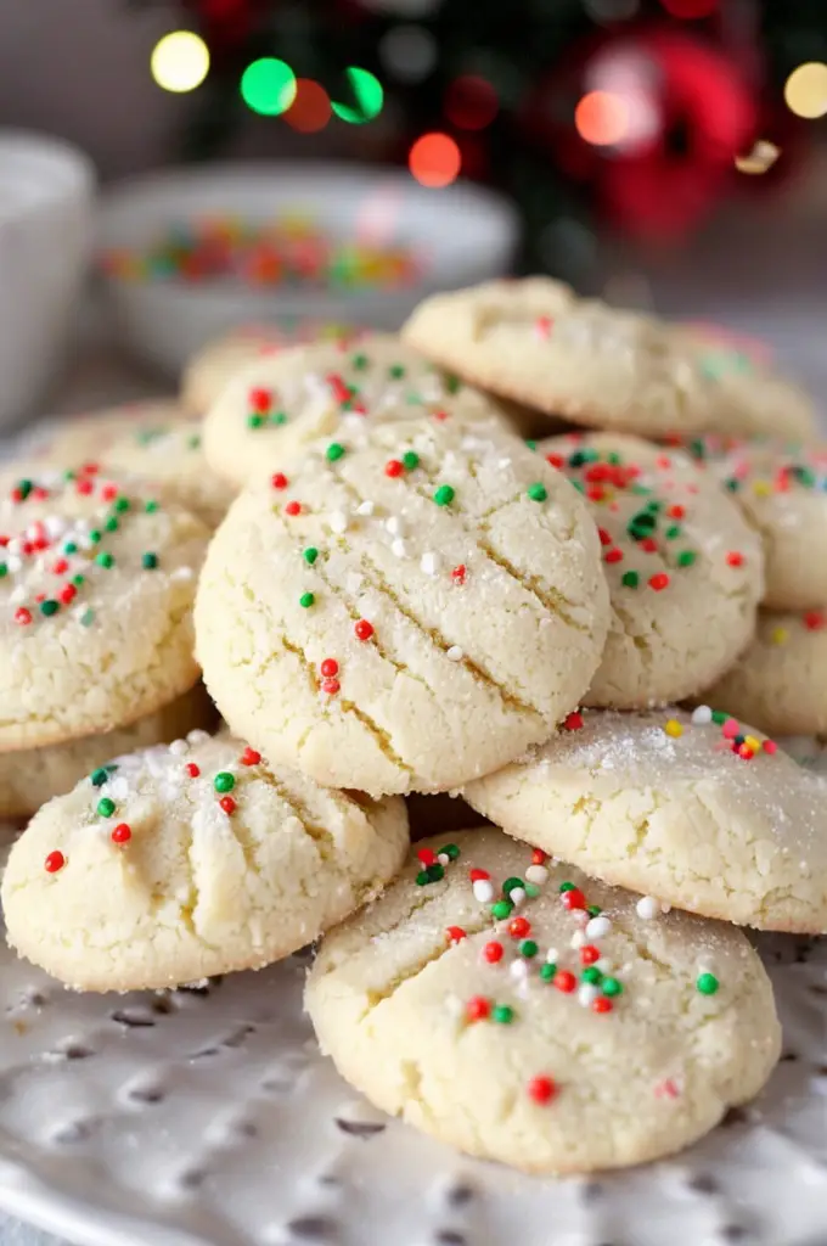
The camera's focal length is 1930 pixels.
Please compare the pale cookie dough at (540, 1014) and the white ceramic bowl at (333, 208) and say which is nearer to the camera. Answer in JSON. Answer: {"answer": "pale cookie dough"}
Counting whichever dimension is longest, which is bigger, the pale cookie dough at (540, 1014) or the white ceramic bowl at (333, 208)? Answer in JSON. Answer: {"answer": "white ceramic bowl"}
